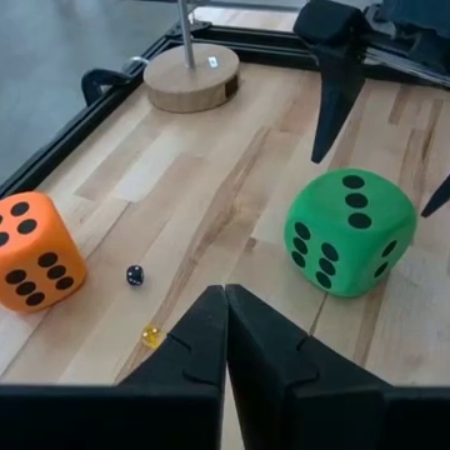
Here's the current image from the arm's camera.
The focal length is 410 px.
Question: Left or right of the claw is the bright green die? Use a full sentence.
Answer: In the photo, the bright green die is found to the right of the gripper.

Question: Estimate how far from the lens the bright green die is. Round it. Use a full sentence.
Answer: In camera coordinates, the bright green die has a depth of 30cm.

